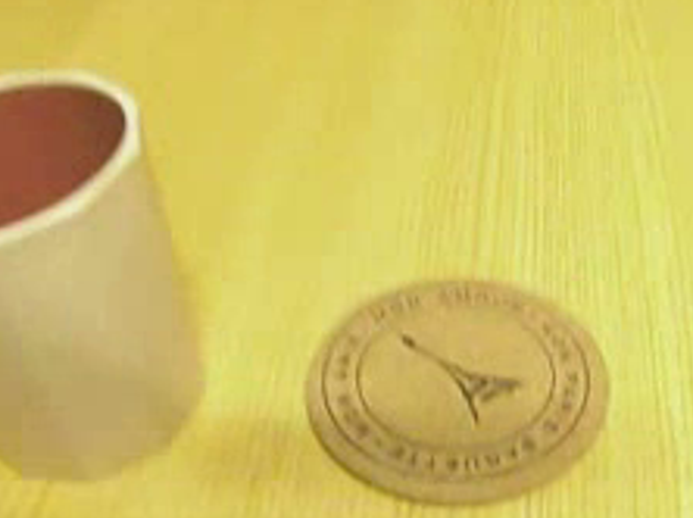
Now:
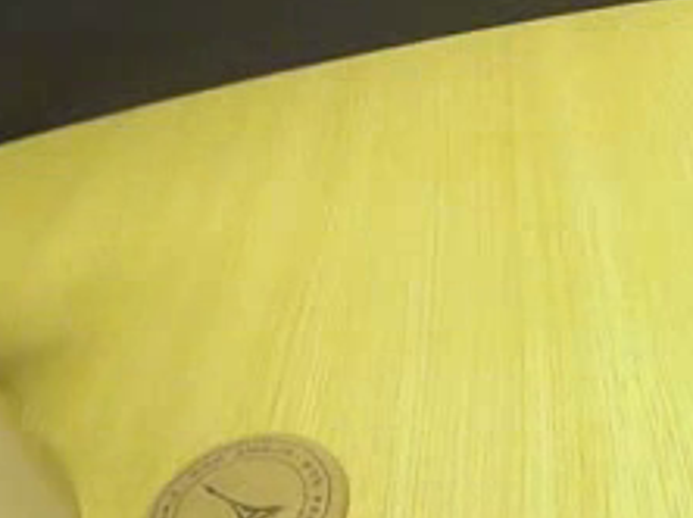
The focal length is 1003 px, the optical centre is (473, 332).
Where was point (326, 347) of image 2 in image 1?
[535, 187]
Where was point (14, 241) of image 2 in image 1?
[58, 2]
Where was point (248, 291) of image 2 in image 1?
[413, 102]
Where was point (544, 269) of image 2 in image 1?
out of view
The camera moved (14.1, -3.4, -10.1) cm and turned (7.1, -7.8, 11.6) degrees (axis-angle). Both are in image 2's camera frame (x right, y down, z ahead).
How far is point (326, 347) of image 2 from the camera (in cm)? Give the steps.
Match in image 1: (535, 187)
Lens distortion: too large to triangulate
Depth ~ 48.8 cm
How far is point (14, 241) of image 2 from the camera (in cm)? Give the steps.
Match in image 1: (58, 2)
Lens distortion: too large to triangulate
Depth ~ 67.2 cm
